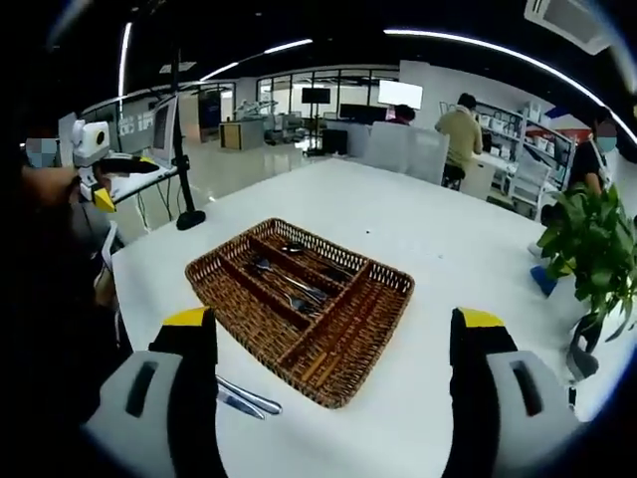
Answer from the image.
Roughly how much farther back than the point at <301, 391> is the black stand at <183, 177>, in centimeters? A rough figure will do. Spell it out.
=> forty-eight centimetres
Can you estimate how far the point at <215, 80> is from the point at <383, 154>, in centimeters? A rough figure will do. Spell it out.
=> six hundred sixty-two centimetres
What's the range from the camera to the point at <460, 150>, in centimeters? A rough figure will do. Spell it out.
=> one hundred seventy-nine centimetres
